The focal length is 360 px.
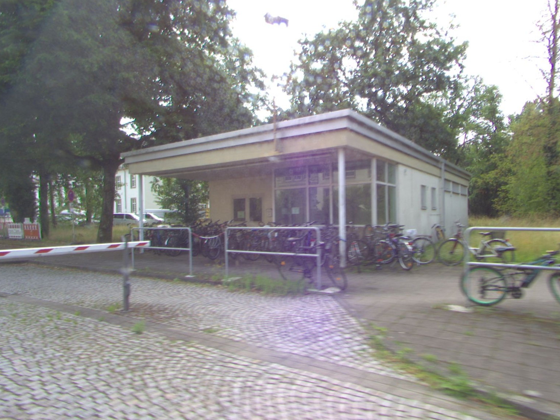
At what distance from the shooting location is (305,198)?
565 inches

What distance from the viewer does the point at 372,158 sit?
417 inches

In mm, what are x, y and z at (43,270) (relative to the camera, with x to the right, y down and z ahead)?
(-7562, 1866, 12098)

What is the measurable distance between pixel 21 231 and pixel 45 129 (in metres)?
11.8

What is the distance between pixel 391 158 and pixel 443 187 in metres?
6.60

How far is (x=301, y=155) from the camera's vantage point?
10.00m

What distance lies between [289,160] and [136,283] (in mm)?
5146

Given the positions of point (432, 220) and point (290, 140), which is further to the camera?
point (432, 220)

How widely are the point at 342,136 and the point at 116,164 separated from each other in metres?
13.8

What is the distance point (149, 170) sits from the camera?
45.4ft

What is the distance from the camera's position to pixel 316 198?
14.7m

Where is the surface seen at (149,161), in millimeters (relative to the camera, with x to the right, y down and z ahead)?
(-4843, -1721, 13821)

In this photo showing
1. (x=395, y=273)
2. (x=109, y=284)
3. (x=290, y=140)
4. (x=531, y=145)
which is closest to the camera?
(x=395, y=273)

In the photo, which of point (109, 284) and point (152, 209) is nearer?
point (109, 284)

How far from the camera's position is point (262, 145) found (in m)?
10.4

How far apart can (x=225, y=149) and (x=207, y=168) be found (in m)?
1.54

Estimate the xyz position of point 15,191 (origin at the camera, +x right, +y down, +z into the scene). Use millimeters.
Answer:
(-23046, -1538, 33305)

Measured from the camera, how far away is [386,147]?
10904 millimetres

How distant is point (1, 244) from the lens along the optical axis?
887 inches

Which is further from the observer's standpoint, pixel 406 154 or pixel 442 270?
pixel 406 154

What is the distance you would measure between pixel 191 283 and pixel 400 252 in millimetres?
5041

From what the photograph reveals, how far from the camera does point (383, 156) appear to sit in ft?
35.1

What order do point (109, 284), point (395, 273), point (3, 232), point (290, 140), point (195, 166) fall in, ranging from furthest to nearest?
point (3, 232)
point (195, 166)
point (290, 140)
point (109, 284)
point (395, 273)
